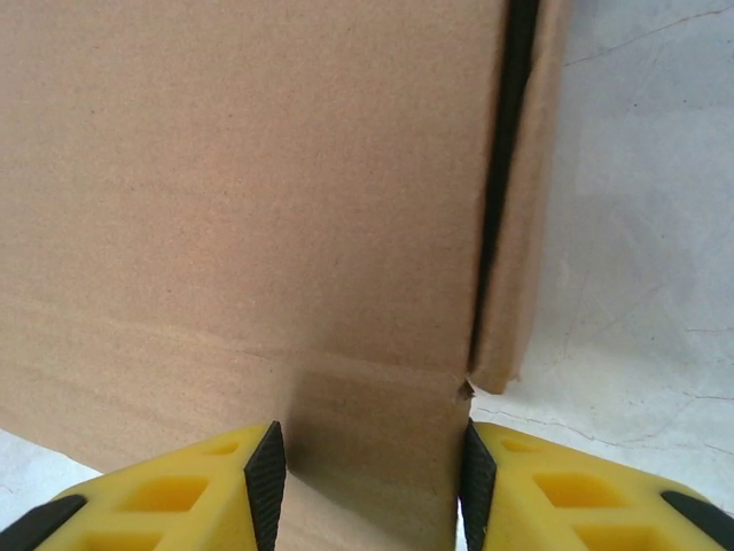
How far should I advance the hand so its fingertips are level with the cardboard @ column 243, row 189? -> 1.5 inches
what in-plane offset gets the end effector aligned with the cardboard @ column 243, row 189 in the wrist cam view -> left by 1.2 inches / up by 1.7 inches
